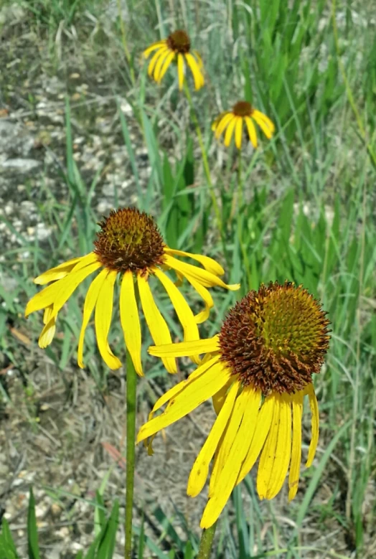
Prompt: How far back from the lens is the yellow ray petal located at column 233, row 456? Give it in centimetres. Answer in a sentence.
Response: The yellow ray petal located at column 233, row 456 sits 18.9 centimetres from the camera.

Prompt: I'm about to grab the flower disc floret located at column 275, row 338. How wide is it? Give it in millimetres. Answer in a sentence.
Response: To grasp the flower disc floret located at column 275, row 338, the gripper must open about 27 millimetres.

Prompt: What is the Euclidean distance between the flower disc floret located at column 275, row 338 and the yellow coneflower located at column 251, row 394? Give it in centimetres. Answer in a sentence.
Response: The direct distance between the flower disc floret located at column 275, row 338 and the yellow coneflower located at column 251, row 394 works out to 1.6 centimetres.

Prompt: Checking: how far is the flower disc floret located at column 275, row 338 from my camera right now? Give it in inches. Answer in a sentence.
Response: In this image, the depth of the flower disc floret located at column 275, row 338 is roughly 8.0 inches.

